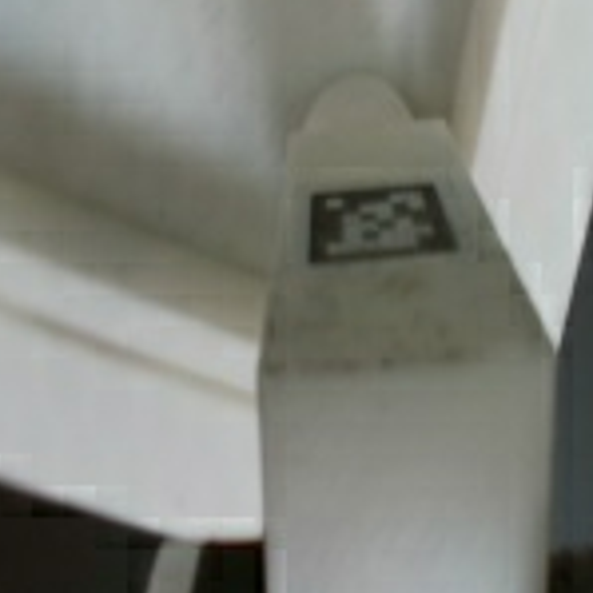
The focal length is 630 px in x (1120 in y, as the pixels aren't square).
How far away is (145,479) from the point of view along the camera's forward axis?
0.466ft

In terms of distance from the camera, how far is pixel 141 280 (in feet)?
0.452

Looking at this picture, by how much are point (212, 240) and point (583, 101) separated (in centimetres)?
8.8

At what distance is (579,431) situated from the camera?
17.2 cm

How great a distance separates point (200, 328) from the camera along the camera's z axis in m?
0.136

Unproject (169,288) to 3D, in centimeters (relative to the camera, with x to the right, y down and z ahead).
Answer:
(-2.7, -0.1, 14.0)

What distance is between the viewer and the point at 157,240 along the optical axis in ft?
0.510

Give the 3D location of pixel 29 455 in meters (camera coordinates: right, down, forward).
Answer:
(-0.056, 0.019, 0.141)

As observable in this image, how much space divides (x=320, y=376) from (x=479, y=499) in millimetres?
18

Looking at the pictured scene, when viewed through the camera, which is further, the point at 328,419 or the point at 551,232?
the point at 551,232

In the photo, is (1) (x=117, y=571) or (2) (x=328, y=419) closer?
(2) (x=328, y=419)

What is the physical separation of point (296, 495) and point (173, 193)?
0.101 metres

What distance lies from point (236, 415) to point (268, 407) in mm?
78

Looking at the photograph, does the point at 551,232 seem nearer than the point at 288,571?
No

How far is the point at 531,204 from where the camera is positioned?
0.425ft

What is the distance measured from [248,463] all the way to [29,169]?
0.066 meters

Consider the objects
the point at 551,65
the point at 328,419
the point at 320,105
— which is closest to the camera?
the point at 328,419

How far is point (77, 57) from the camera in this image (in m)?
0.150

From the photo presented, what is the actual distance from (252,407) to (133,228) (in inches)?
1.60

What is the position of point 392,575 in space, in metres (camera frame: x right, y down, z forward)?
(0.010, 0.016, 0.065)

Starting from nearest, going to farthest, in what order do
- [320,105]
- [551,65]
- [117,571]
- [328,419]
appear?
[328,419]
[551,65]
[320,105]
[117,571]

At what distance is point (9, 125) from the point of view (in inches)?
6.03

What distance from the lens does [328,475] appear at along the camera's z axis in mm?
63
